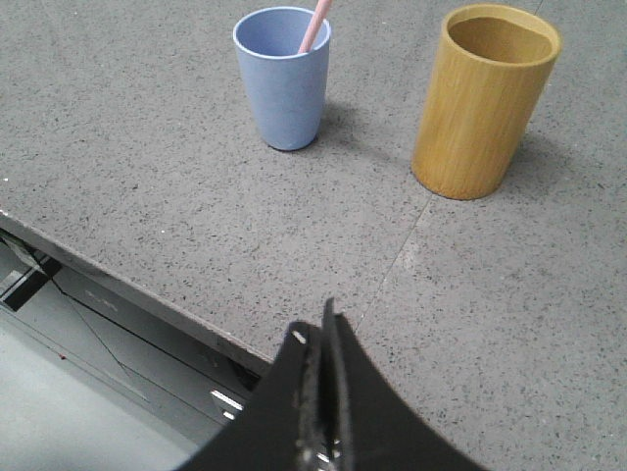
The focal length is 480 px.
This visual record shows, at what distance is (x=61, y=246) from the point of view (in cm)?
38.9

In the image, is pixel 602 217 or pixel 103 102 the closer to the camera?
pixel 602 217

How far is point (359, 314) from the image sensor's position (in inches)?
13.68

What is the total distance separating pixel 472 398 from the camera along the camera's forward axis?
12.18 inches

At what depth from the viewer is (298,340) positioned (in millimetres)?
100

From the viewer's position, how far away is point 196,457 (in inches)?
2.53

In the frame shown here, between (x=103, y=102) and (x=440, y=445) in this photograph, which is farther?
(x=103, y=102)

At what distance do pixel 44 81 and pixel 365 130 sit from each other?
353mm

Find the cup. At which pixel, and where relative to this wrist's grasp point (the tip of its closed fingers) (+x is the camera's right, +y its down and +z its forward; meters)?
(282, 80), offset (-0.025, -0.144, 0.263)

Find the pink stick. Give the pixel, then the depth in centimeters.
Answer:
(313,26), 34.2 centimeters

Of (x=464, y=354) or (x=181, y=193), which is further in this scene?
(x=181, y=193)

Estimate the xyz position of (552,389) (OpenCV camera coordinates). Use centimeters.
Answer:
(15.5, 10.6, 31.3)

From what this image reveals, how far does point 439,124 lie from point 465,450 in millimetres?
227

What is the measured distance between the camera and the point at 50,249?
40.7cm

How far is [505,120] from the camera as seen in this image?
34.7cm

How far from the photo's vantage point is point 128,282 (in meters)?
0.365

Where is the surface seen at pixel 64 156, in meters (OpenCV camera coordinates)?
(-0.230, -0.063, 0.454)

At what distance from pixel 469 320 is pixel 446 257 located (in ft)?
0.179

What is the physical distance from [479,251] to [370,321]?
4.26 inches
